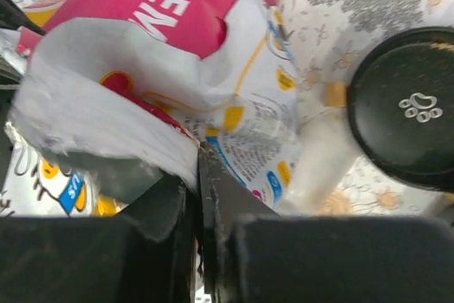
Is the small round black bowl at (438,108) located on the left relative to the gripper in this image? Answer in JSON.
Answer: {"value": false}
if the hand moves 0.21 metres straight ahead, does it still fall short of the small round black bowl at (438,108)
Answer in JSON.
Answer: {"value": false}
